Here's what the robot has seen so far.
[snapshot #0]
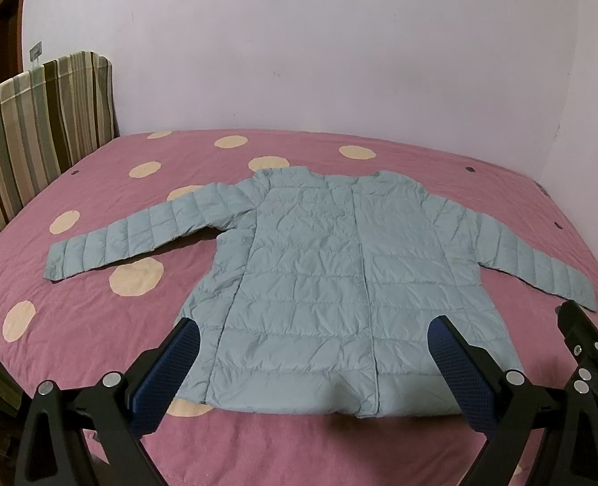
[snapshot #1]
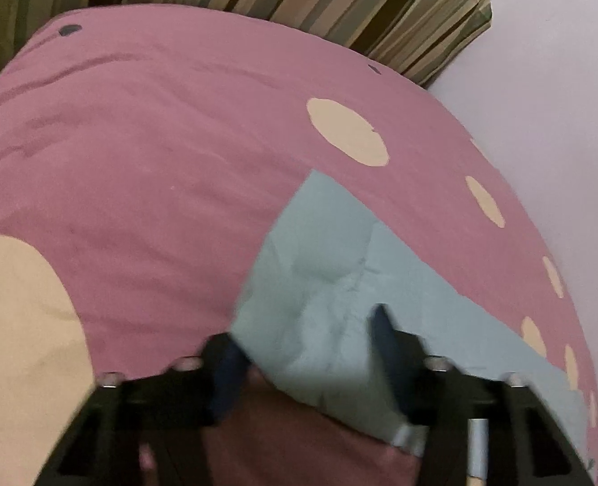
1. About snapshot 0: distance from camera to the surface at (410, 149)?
0.832 m
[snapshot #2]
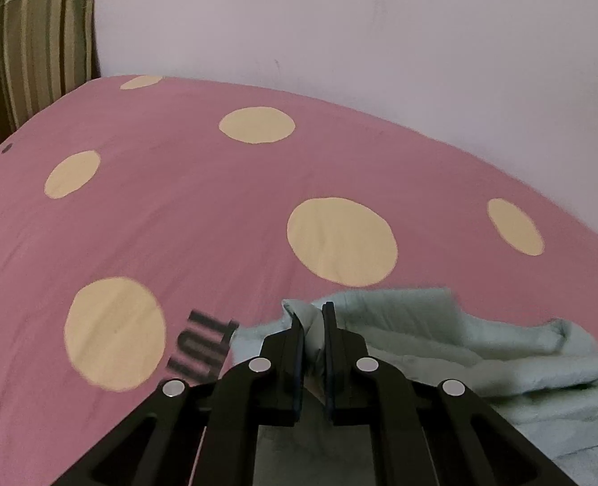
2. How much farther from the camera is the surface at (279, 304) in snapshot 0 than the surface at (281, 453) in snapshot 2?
0.222 m
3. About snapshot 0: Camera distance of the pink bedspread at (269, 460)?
0.220 m
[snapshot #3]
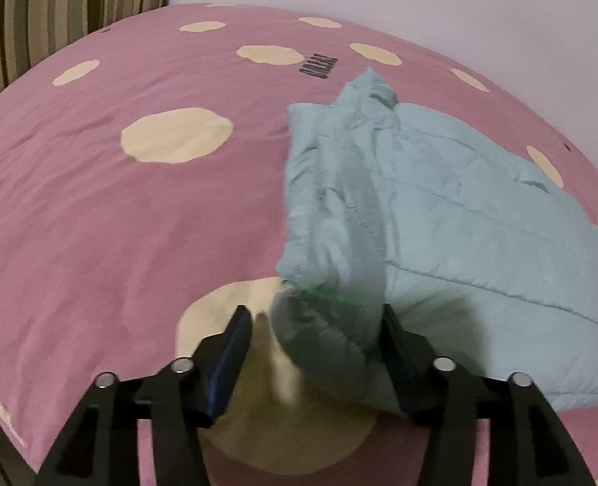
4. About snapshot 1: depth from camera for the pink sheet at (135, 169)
0.129 m
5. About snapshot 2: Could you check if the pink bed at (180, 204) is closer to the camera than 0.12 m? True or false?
false
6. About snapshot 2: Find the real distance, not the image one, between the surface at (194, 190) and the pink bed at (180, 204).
0.023 m
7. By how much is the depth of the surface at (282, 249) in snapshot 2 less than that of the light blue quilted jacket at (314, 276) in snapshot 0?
0.163 m
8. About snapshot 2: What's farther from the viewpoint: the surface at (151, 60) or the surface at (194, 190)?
the surface at (151, 60)
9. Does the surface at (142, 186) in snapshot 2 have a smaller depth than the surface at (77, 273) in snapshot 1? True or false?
false
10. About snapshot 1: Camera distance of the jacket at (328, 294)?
0.129 m
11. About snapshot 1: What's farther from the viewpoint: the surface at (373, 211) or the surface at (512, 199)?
the surface at (512, 199)
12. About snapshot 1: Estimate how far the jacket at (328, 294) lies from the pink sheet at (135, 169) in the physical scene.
0.122 m
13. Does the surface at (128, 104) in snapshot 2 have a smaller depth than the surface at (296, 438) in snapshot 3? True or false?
false
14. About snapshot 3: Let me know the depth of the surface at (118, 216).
0.160 m
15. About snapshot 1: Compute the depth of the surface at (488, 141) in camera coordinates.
0.632 m
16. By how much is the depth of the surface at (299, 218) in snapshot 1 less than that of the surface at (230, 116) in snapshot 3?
0.098 m
